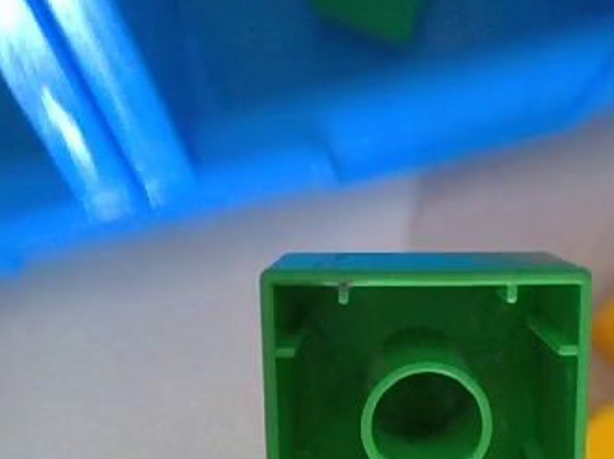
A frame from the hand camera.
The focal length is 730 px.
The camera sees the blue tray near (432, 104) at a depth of 17.2 centimetres.
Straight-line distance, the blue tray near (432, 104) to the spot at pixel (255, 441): 10.9 centimetres.
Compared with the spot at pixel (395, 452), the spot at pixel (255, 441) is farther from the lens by 13.2 centimetres.
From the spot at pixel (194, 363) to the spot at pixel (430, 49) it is 11.9 centimetres.
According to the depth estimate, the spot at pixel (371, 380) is 7.9 centimetres from the camera.
